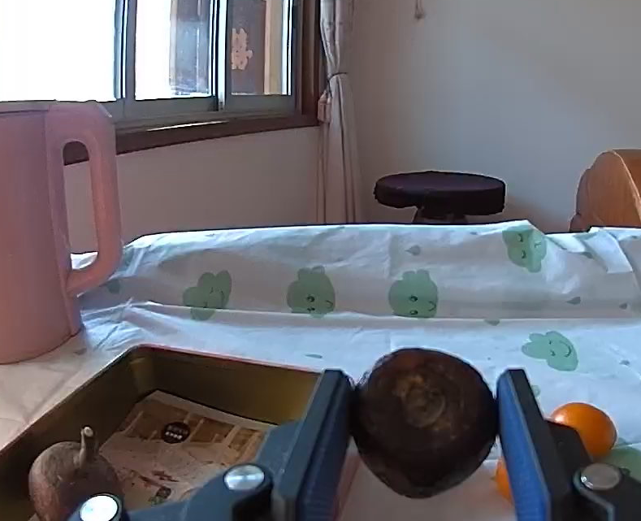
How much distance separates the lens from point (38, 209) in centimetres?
37.1

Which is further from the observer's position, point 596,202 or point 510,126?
point 510,126

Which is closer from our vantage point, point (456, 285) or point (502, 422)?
point (502, 422)

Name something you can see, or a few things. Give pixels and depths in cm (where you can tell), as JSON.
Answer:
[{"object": "orange", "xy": [503, 479]}, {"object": "tin", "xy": [32, 475], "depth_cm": 18.7}, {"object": "paper", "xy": [178, 438], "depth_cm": 27.6}]

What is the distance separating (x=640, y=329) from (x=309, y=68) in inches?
87.62

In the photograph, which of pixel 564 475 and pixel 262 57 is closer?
pixel 564 475

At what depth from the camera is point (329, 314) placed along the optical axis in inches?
17.03

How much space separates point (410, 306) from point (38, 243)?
333 millimetres

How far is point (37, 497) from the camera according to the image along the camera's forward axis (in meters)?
0.180

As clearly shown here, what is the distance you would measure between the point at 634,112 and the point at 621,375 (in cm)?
235.1

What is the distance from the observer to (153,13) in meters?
1.483

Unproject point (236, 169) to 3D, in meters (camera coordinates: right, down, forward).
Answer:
(-0.331, -0.346, 1.888)

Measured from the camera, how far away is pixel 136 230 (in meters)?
1.452

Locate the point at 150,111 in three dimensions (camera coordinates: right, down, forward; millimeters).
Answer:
(-569, -472, 1508)

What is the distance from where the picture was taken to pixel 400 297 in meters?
0.435

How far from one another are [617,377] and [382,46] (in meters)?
2.503

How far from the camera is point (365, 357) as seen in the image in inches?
14.40

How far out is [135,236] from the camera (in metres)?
1.448
